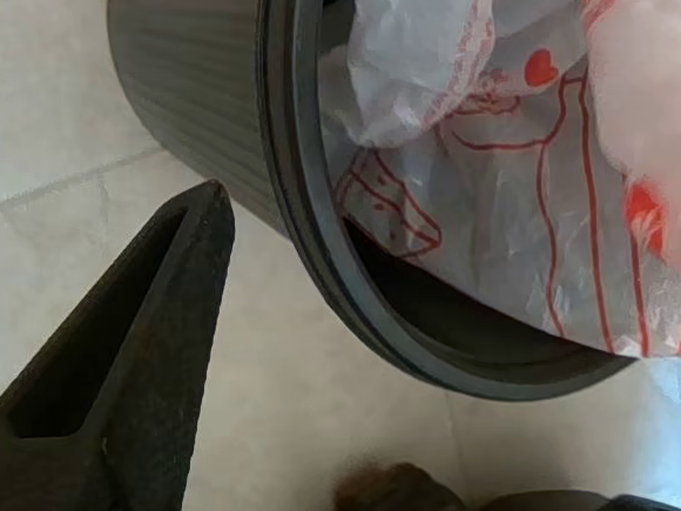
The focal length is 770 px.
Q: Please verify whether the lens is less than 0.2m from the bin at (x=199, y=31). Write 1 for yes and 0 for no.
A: 0
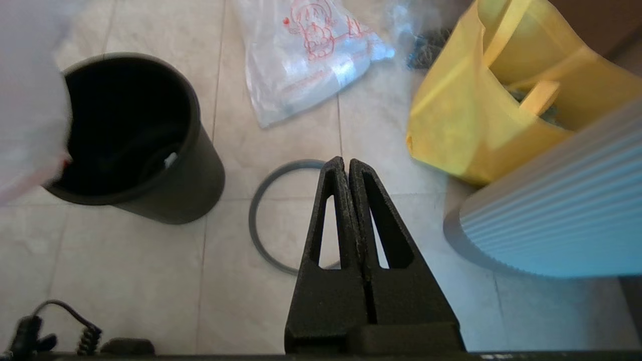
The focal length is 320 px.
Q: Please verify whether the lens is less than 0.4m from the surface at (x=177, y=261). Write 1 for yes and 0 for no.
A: 0
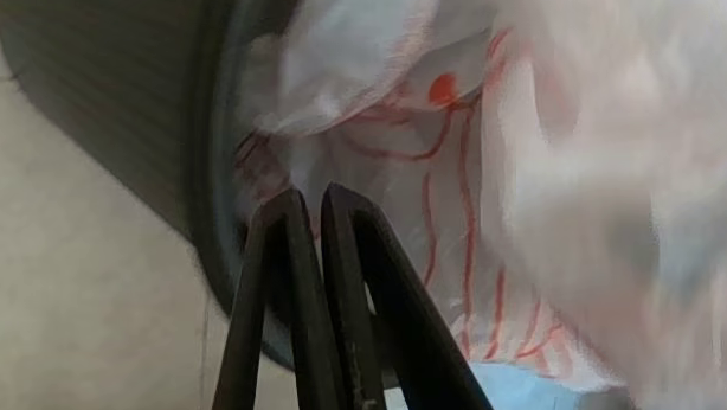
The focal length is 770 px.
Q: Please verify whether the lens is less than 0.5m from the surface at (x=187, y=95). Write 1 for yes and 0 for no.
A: 1
